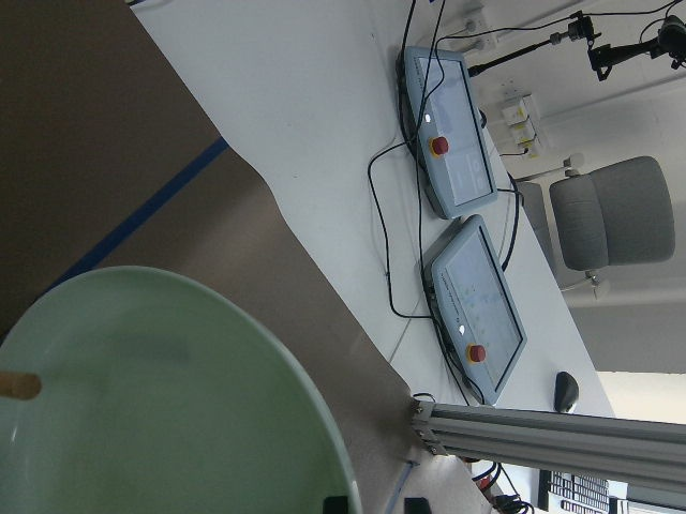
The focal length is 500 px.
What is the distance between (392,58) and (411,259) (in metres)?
0.35

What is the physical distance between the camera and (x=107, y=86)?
0.38 metres

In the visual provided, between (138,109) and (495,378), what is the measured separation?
2.411 ft

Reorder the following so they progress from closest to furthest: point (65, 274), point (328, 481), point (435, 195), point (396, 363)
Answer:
point (328, 481) → point (65, 274) → point (396, 363) → point (435, 195)

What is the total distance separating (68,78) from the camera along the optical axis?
14.17 inches

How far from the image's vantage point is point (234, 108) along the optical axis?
549mm

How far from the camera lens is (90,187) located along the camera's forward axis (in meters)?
0.36

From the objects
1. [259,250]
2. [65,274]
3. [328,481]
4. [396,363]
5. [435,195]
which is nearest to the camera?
[328,481]

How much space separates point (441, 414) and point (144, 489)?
1.575ft

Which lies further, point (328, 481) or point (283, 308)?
point (283, 308)

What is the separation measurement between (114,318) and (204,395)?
5.1 centimetres

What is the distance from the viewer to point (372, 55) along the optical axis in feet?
2.71

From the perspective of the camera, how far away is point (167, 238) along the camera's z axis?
39.7 cm

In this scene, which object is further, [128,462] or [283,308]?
[283,308]

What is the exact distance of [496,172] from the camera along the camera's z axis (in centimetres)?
98.8

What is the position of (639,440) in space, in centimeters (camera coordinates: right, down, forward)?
(27.6, 16.9, 46.1)

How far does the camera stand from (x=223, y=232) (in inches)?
17.40

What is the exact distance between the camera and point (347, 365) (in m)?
0.56

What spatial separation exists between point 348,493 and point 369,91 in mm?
730

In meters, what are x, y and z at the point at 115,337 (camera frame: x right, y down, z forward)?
(-0.095, 0.033, 0.207)

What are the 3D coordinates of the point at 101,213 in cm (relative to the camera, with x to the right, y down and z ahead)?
(-17.7, -3.3, 36.3)

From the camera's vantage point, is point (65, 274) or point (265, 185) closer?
point (65, 274)
